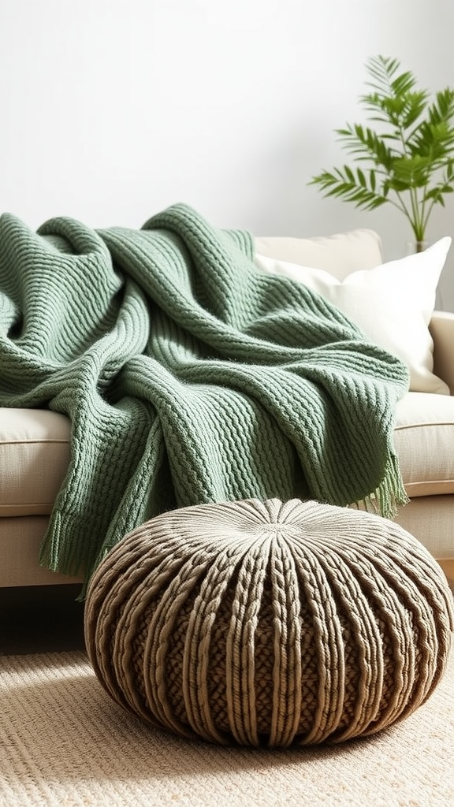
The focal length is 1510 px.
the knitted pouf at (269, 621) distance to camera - 203.0cm
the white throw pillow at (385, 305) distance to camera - 302.6cm
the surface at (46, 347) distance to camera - 275.7cm
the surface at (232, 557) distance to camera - 207.3cm
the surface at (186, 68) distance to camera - 378.7cm
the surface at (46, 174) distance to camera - 364.9cm
